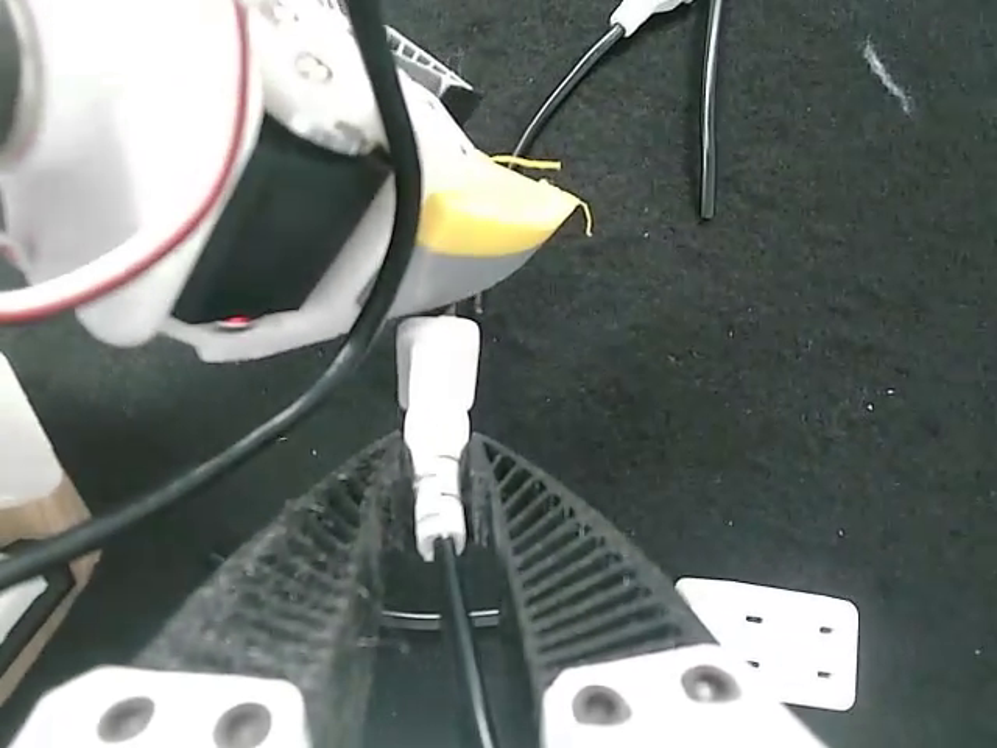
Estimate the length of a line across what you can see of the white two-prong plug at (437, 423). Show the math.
Actual span ≈ 4.2 cm
Edges: (437, 317), (437, 539)
Apparent span = 539 - 317 = 222 px
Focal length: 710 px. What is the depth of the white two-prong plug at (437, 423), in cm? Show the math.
Distance = focal length · actual span / apparent span = 710 · 4.2 / 222 = 13.4 cm
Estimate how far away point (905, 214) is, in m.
0.261
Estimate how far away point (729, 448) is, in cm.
22.9
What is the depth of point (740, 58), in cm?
26.6
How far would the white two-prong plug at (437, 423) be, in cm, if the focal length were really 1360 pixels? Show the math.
Distance = focal length · actual span / apparent span = 1360 · 4.2 / 222 = 25.7 cm
